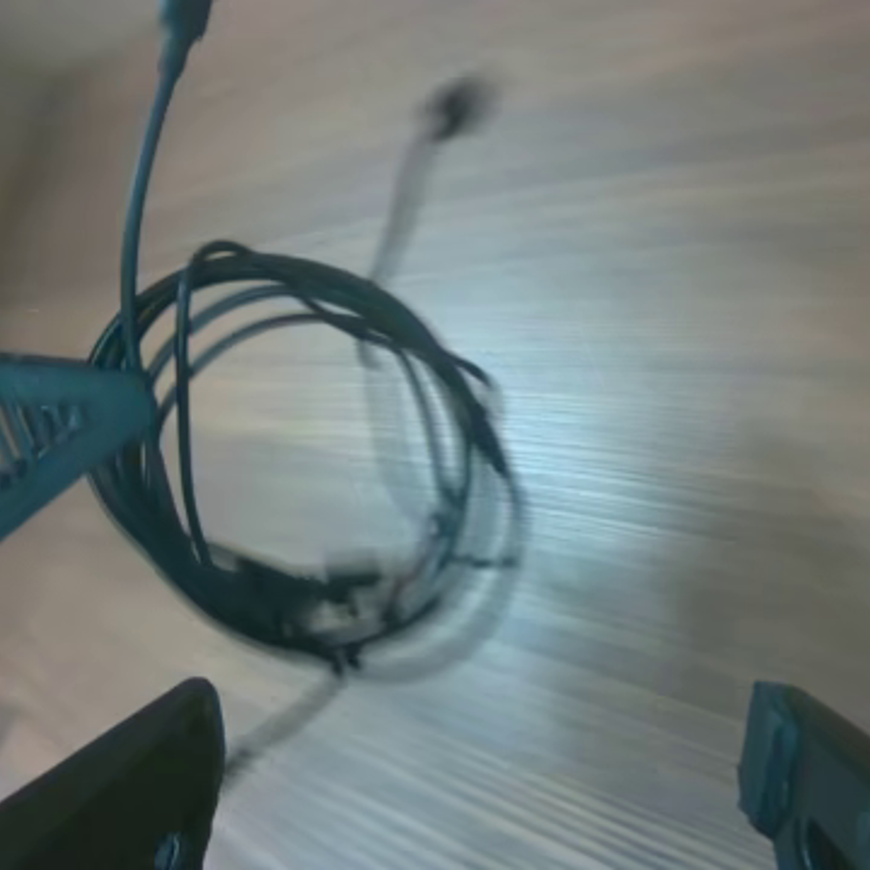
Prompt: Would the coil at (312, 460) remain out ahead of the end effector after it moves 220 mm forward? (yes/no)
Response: Yes.

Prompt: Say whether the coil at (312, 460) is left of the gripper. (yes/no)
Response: Yes.

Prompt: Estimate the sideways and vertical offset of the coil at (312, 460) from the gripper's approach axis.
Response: 109 mm left, 134 mm down.

